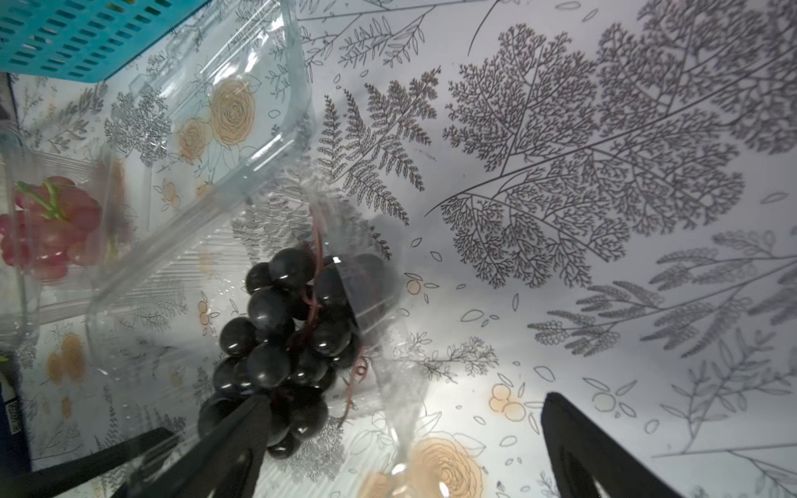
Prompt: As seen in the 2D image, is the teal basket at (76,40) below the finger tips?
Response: No.

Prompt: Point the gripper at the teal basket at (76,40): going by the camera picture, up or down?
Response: Up.

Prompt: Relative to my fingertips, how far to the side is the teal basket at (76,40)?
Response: Left by 22.6 cm.

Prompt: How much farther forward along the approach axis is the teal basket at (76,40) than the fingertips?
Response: Approximately 16.7 cm.

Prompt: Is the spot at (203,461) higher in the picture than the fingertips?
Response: No.

